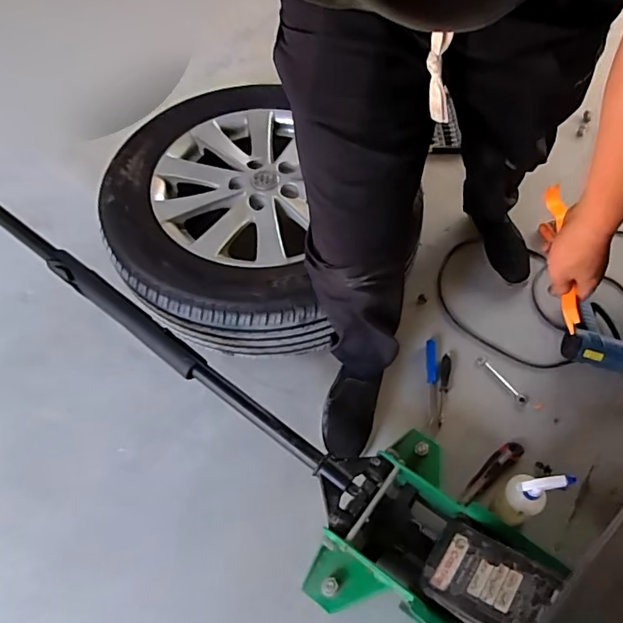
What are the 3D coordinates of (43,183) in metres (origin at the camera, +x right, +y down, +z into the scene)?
(-0.771, -0.374, 1.649)

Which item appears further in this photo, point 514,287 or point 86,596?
point 514,287

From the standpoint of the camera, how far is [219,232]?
1.110 metres

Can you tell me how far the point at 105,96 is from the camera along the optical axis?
70.19 inches

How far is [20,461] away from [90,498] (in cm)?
18.7

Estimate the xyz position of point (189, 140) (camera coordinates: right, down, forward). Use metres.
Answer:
(-0.274, -0.402, 1.264)

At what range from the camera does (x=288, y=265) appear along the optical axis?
100.2cm

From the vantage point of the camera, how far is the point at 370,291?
0.714 meters

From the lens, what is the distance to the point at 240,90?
133.3 centimetres

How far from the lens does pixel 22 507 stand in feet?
3.610

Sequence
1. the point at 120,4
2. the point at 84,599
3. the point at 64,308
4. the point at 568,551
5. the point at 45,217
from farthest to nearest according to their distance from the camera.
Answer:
1. the point at 120,4
2. the point at 45,217
3. the point at 64,308
4. the point at 84,599
5. the point at 568,551

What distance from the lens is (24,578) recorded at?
1.021 meters

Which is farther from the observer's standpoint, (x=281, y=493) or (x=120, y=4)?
(x=120, y=4)

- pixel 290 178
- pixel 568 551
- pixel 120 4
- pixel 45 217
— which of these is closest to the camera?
pixel 568 551

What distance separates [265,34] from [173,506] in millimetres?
1526

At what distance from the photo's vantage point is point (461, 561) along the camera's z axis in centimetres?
74.1

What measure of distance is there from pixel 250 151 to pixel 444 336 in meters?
0.647

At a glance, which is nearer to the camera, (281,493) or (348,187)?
(348,187)

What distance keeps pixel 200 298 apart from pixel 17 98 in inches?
44.21

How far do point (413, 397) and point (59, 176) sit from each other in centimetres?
128.4

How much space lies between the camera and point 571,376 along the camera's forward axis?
1.078 metres

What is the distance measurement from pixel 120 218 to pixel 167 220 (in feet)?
0.293

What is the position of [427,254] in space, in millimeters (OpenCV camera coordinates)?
(311, -149, 1291)
